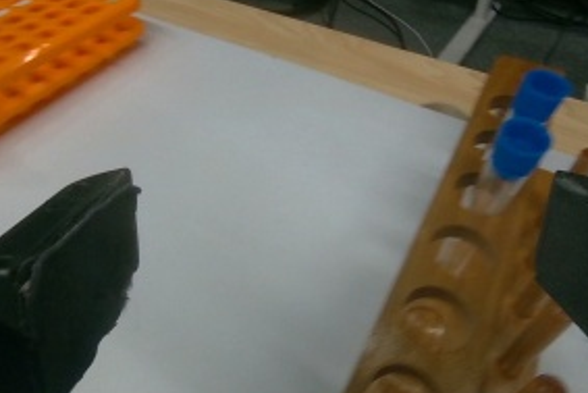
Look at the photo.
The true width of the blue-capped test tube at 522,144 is 1.3 centimetres.
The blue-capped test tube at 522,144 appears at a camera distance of 14.7 centimetres.
